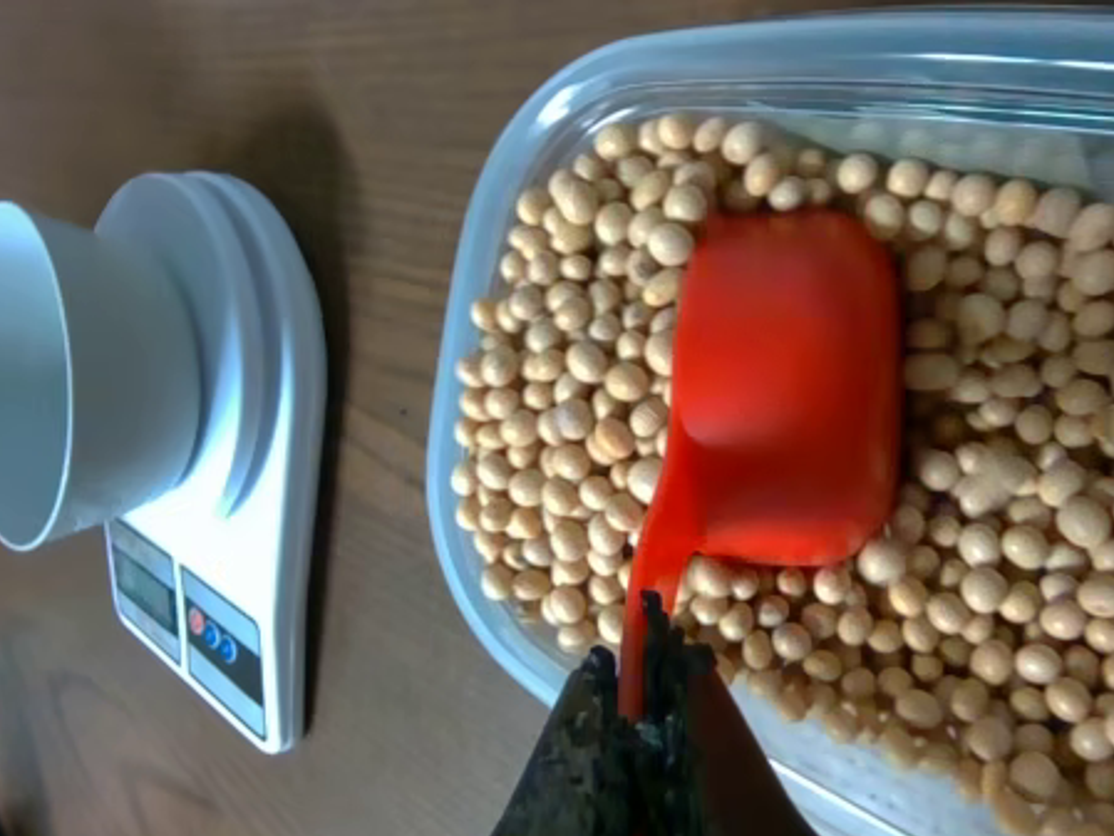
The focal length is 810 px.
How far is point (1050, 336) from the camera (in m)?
0.118
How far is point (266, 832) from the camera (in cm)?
35.6
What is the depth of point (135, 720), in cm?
43.3
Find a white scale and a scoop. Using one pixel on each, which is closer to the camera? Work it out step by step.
White scale: at (212, 549), depth ≈ 32.1 cm
Scoop: at (780, 472), depth ≈ 11.7 cm
Comparison: 11.7 < 32.1
Closer to the camera: scoop
